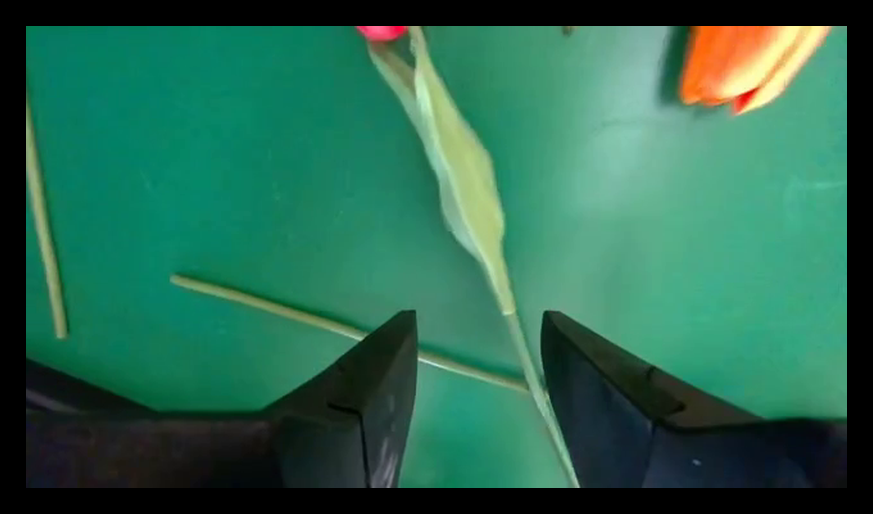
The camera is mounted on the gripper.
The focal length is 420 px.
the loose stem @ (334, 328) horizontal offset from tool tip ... 2.5 in to the left
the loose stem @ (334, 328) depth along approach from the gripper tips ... 3.4 in
